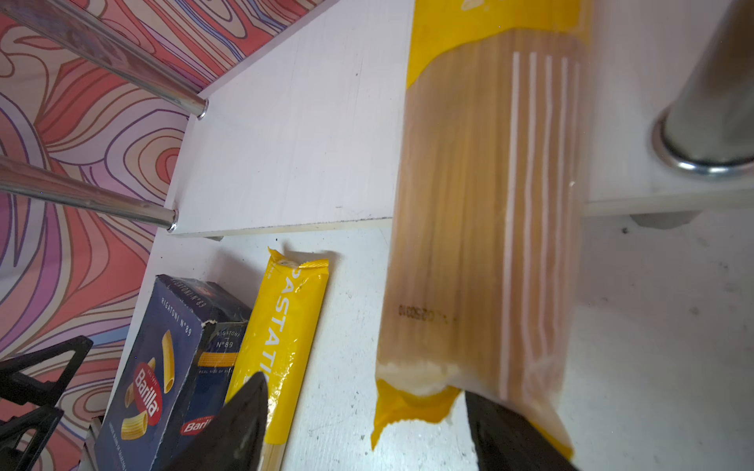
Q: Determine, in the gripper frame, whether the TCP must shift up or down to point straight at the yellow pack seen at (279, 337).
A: Down
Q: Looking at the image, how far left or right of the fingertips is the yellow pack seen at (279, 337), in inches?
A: Left 2.8 inches
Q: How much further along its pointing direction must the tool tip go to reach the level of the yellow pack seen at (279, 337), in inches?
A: 4.4 inches
